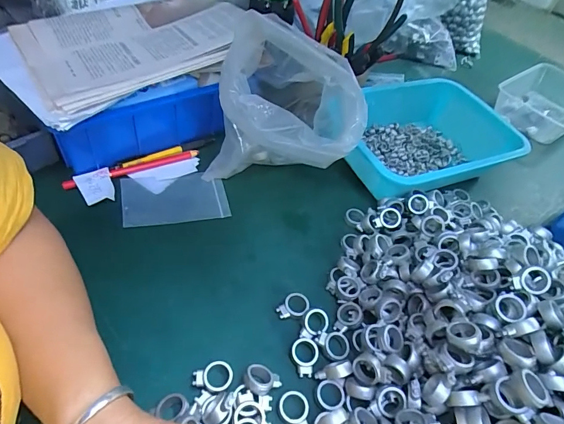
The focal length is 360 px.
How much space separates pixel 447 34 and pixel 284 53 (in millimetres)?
458

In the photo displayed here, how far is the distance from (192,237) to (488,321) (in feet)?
1.04

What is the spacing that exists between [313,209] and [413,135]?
0.24 m

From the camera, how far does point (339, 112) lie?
1.430 feet

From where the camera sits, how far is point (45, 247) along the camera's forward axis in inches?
11.38

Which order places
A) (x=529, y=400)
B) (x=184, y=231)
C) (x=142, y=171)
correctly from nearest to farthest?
1. (x=529, y=400)
2. (x=184, y=231)
3. (x=142, y=171)

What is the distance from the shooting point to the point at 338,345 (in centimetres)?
36.1

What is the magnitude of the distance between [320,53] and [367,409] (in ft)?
1.21

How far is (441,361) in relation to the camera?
303 millimetres

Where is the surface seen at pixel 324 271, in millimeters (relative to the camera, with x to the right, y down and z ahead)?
(49, 69, 422)

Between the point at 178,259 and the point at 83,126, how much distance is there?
0.18m

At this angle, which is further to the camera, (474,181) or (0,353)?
(474,181)

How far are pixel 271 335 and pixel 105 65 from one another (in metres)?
0.39

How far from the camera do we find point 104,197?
0.44 metres

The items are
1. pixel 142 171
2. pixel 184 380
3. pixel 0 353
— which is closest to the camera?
pixel 0 353

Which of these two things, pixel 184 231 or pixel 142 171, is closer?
pixel 184 231

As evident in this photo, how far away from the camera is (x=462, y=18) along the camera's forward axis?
0.76 meters

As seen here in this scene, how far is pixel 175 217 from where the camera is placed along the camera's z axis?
445 millimetres

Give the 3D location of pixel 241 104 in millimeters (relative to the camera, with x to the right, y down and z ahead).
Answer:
(-42, -111, 377)

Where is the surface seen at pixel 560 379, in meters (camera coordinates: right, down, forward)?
(0.216, 0.130, 0.285)

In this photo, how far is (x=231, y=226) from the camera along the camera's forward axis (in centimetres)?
45.0

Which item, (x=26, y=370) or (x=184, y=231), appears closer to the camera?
(x=26, y=370)

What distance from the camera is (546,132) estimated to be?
2.182 ft
